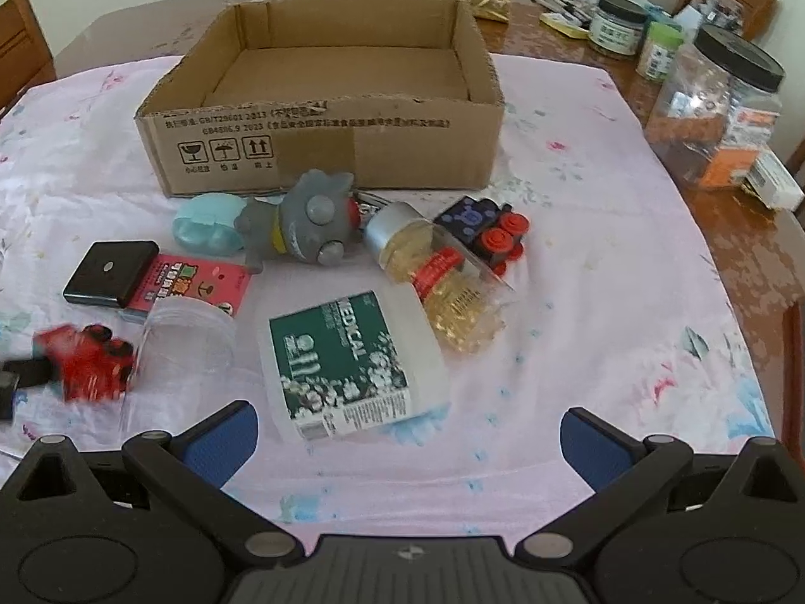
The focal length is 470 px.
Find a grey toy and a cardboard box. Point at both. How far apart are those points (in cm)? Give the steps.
Grey toy: at (312, 226), depth ≈ 25.8 cm
Cardboard box: at (386, 103), depth ≈ 27.2 cm
Offset across the image ≈ 9.0 cm
Depth offset = 27.2 - 25.8 = 1.4 cm
Total distance = √(offset across the image² + depth offset²) = √(9.0² + 1.4²) = 9.1 cm
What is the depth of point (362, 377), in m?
0.206
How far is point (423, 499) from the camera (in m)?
0.213
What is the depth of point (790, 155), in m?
0.808
